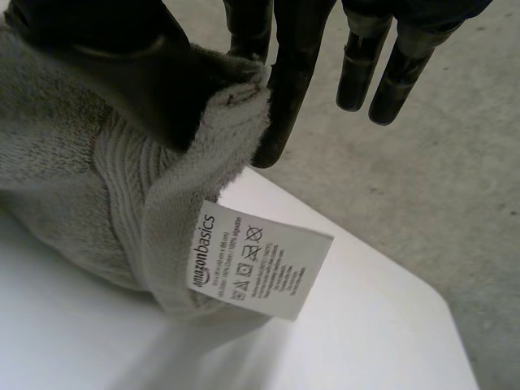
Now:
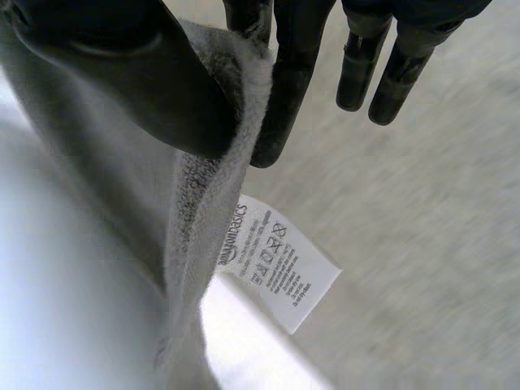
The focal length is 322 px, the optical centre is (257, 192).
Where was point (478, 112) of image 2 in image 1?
out of view
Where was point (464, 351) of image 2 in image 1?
[443, 176]
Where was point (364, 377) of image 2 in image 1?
[368, 213]
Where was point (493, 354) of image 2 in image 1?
[464, 173]
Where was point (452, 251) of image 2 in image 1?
[432, 98]
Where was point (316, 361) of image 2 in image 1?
[330, 210]
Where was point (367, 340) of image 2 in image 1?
[368, 185]
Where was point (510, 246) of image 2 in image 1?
[478, 84]
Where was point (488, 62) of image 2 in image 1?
out of view
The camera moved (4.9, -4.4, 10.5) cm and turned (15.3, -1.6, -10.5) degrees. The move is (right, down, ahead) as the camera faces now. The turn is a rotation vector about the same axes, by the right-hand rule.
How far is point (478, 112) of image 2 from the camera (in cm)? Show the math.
Same point in image 1: out of view, so can't triangulate
Depth ≈ 50.7 cm
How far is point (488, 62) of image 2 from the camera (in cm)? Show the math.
Same point in image 1: out of view, so can't triangulate
Depth ≈ 50.8 cm
